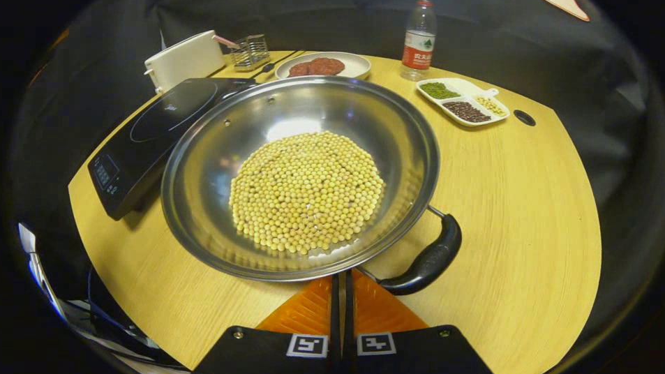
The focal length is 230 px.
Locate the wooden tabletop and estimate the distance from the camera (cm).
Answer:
(518, 205), 21.5 cm

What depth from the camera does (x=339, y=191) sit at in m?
0.224

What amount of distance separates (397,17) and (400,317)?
2.139 feet

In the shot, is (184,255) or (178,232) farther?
(184,255)

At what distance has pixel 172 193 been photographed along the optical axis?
0.565 feet

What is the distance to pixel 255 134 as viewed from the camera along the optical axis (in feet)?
0.877

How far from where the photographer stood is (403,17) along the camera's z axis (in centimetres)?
38.7

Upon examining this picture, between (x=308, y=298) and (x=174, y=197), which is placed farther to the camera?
(x=174, y=197)

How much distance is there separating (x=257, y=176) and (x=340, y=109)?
0.135 metres

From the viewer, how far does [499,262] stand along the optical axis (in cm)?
17.4

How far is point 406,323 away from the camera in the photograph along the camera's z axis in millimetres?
82

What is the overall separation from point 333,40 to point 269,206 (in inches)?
23.39

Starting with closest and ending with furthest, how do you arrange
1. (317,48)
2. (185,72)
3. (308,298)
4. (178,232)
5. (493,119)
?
(308,298) → (178,232) → (493,119) → (185,72) → (317,48)

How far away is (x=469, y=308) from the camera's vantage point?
0.151 meters

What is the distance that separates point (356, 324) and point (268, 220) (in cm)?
15.0

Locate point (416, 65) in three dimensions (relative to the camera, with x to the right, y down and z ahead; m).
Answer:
(0.172, -0.286, 0.376)

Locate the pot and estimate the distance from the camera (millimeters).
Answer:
(302,177), 237 millimeters

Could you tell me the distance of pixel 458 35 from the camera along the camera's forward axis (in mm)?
360

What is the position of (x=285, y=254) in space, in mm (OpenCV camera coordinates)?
(-42, 68, 187)
